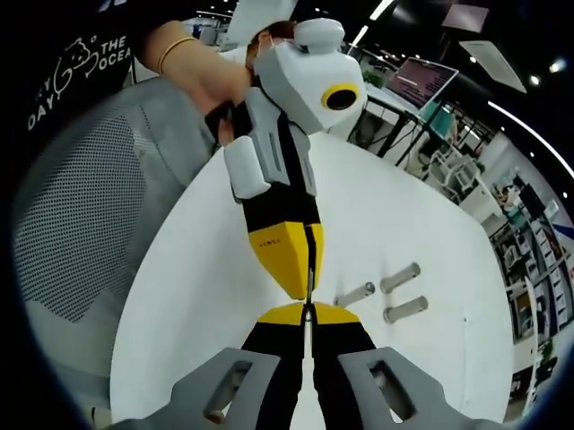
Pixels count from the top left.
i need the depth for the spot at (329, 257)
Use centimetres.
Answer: About 25.4 centimetres.
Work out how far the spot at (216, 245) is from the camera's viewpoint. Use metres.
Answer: About 0.210 metres.
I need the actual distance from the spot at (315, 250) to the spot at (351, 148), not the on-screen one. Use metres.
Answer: About 0.455 metres.
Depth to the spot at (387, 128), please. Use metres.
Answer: About 1.763 metres.
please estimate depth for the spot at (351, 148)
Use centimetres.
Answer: About 49.8 centimetres.
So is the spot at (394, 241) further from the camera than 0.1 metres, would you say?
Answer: Yep.
